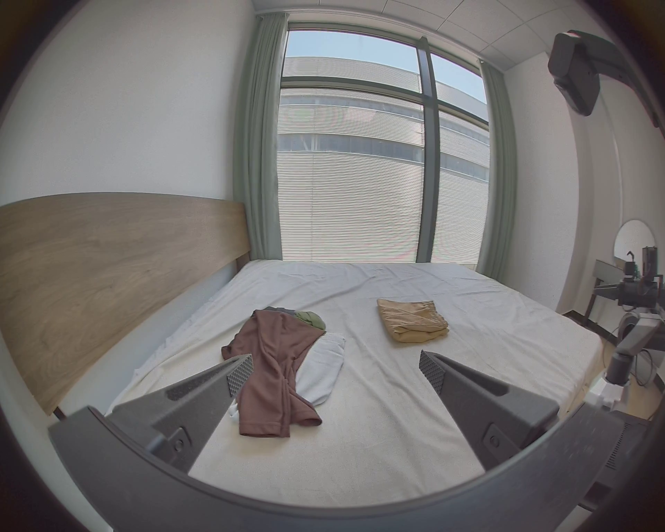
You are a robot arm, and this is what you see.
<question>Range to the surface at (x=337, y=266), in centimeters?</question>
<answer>The distance from the camera to the surface at (x=337, y=266) is 135.1 centimeters.</answer>
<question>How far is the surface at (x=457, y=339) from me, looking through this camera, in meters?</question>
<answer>The distance between the lens and the surface at (x=457, y=339) is 0.543 meters.</answer>
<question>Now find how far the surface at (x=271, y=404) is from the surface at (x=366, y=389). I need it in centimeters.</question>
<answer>The real-world distance between the surface at (x=366, y=389) and the surface at (x=271, y=404) is approximately 23.0 centimeters.</answer>
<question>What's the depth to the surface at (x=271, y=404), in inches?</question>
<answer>Seen from the camera, the surface at (x=271, y=404) lies at a depth of 11.5 inches.</answer>
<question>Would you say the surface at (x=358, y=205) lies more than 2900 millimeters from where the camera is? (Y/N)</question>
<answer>N</answer>
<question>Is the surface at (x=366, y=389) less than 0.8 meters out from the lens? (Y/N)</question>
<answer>Y</answer>
